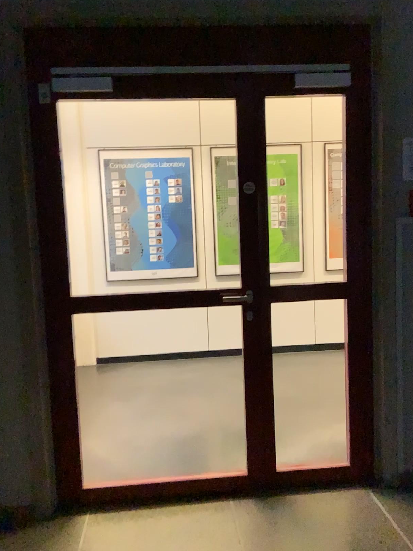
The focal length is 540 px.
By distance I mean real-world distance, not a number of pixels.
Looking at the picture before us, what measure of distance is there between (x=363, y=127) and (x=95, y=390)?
3.15 metres

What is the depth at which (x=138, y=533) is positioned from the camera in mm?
2568

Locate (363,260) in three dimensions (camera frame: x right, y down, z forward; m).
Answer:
(0.81, -0.08, 2.76)

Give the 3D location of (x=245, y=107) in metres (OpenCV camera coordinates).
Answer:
(0.19, -0.83, 2.65)

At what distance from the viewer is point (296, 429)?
3700 mm

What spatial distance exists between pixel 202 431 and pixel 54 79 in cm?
239

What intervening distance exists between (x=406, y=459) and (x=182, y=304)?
1467 mm

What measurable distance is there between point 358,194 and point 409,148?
0.34 m

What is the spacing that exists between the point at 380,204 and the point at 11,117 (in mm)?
1859

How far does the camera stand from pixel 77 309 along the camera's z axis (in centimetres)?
271

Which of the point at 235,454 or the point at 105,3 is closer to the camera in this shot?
the point at 105,3

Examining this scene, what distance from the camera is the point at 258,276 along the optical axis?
2774 mm

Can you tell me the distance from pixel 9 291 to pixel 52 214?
43 cm

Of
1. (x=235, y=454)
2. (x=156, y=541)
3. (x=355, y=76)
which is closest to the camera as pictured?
(x=156, y=541)

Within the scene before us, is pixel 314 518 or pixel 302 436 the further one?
pixel 302 436

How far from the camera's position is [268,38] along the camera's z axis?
8.55ft

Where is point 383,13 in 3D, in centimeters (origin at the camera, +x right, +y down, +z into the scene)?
(87, -129, 261)

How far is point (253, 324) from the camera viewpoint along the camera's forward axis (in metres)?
2.81

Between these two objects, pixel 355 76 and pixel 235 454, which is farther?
pixel 235 454

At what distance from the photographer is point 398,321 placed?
9.18 ft

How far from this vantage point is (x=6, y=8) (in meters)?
2.49

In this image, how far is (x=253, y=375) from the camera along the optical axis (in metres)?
2.83

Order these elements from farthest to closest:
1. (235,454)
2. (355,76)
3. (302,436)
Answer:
(302,436), (235,454), (355,76)
